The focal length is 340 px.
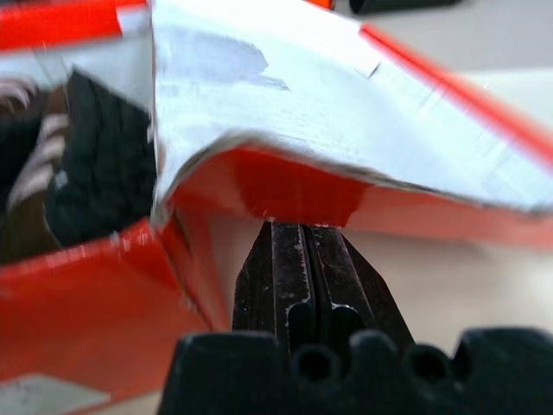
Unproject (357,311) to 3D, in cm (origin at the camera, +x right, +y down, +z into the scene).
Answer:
(1.5, 1.9, 6.1)

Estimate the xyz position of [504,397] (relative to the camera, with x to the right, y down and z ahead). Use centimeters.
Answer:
(3.1, 2.6, 4.6)

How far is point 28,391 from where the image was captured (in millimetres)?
91

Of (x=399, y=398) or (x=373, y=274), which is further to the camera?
(x=373, y=274)

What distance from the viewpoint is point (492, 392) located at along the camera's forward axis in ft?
0.15

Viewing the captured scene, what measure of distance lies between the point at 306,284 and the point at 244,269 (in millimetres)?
13

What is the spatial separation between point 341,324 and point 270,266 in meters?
0.02

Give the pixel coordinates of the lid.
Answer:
[346,130]

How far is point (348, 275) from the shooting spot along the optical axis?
0.07 m

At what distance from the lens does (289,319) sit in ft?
0.20

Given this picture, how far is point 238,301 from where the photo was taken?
65mm

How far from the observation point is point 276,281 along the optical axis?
6.4cm

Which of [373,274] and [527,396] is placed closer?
[527,396]

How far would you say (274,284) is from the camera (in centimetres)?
6.3

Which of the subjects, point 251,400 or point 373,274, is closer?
point 251,400

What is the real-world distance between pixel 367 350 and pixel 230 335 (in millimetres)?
23

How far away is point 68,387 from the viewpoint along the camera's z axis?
9.7 centimetres
